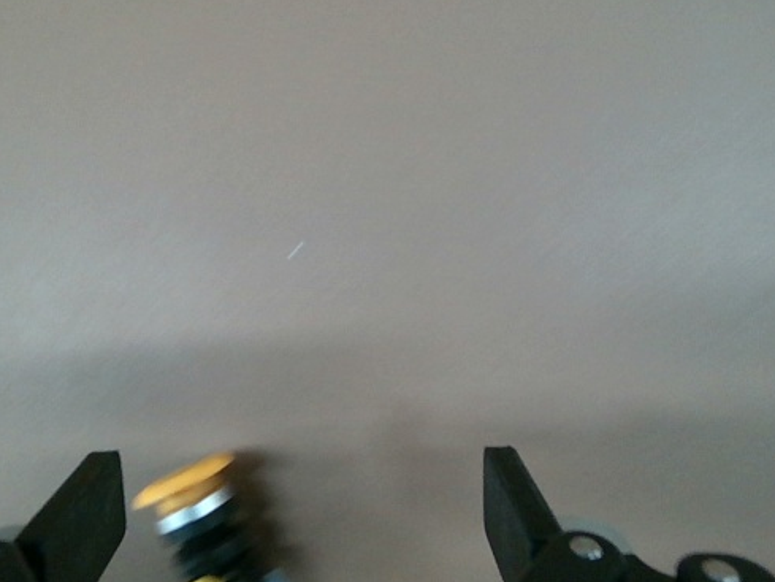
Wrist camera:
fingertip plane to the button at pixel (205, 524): 7 centimetres
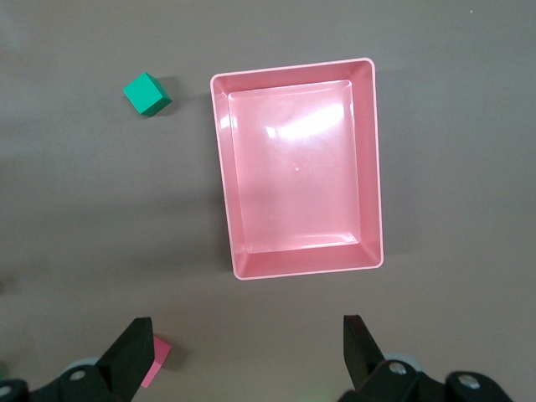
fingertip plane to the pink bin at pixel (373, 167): 35 centimetres
